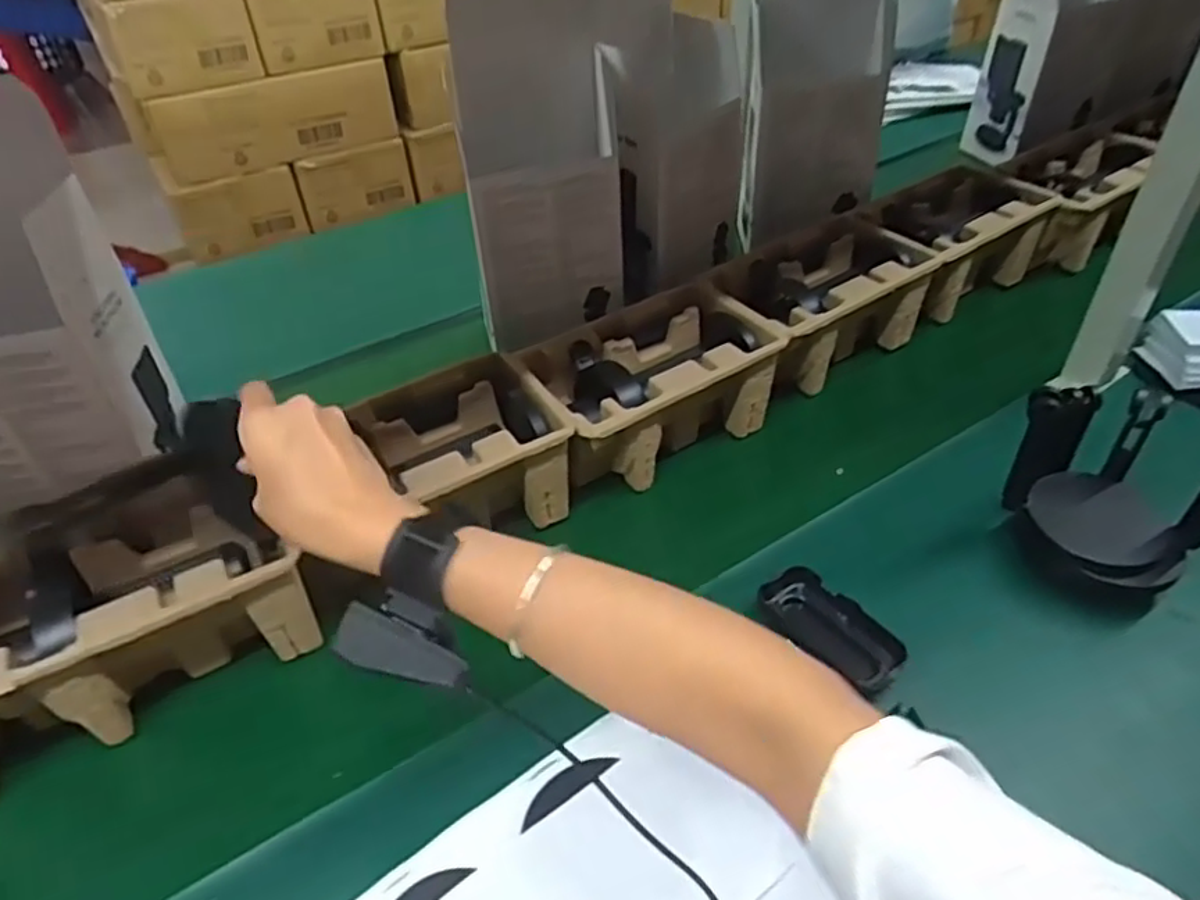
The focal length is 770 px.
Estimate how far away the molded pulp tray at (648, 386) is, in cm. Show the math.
Opposite edges: (570, 445), (786, 337)
Physical size ~ 23.3 cm
Apparent size = sqrt((786 - 570)**2 + (445 - 337)**2) = 241 px
Distance from the camera = focal length * physical size / apparent size = 770 * 23.3 / 241 = 74.4 cm
